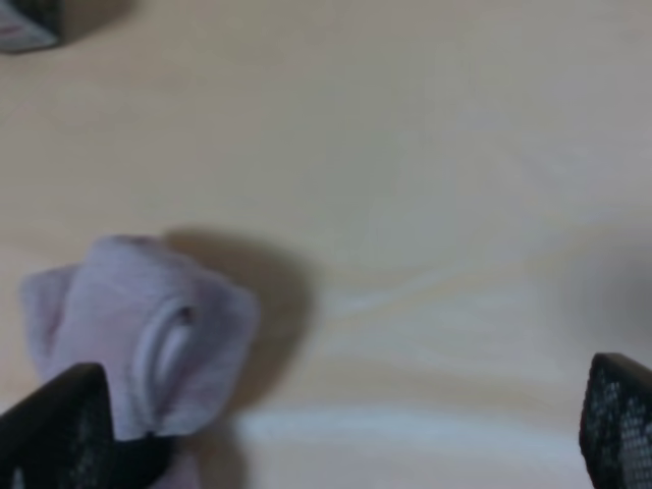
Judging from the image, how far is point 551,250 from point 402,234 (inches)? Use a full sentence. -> The estimated distance from point 402,234 to point 551,250 is 3.1 inches.
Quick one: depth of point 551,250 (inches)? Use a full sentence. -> From where the picture was taken, point 551,250 is about 13.1 inches away.
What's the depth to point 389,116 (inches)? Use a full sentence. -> Relative to the camera, point 389,116 sits at a depth of 13.6 inches.
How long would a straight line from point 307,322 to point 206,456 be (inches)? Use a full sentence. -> From point 307,322 to point 206,456 it is 3.6 inches.
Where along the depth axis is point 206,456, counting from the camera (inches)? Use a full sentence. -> The camera sees point 206,456 at a depth of 13.6 inches.
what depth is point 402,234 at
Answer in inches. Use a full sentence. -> The camera's distance to point 402,234 comes out to 13.4 inches.
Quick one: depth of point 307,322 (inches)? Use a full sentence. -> Point 307,322 appears at a camera distance of 13.6 inches.
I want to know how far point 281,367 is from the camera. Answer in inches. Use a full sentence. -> From the look of it, point 281,367 is 13.6 inches from the camera.
